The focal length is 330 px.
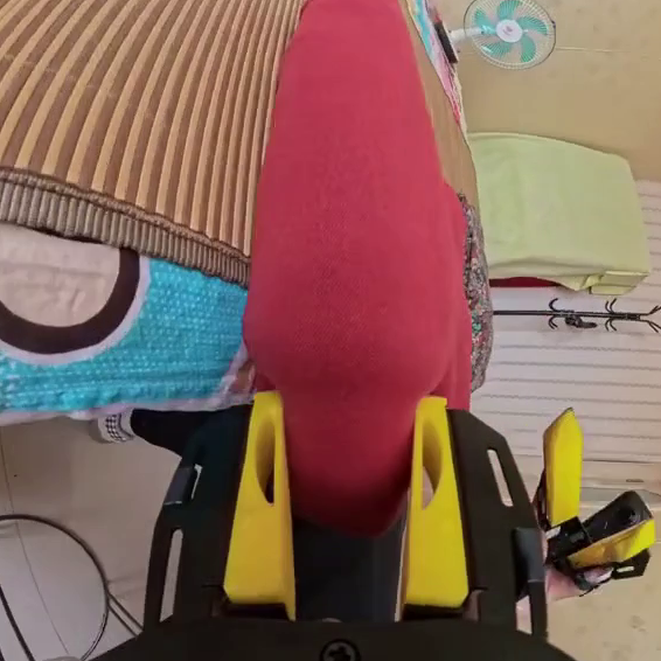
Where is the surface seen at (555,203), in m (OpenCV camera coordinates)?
(1.335, -0.847, 1.685)

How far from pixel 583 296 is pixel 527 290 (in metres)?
0.411

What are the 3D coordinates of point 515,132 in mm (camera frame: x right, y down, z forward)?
(1133, -1341, 1753)

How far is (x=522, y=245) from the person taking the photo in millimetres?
1767

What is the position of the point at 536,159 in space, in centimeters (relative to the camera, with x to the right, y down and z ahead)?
(124.6, -114.9, 171.8)

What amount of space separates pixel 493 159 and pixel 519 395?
5.418ft

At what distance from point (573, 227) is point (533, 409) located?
4.344 feet

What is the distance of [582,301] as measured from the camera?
188.7cm

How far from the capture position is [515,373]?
7.118 feet

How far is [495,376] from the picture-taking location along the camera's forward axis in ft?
7.318

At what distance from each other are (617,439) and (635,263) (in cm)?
130.2

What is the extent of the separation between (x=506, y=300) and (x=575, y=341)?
0.591 metres

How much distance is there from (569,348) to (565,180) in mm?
1156

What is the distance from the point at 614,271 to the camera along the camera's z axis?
5.197 ft

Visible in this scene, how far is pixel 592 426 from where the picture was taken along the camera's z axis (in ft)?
6.175

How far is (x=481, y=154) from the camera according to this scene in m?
1.845

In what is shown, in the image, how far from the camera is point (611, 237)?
1.566 m

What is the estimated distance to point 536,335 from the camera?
2.092 metres
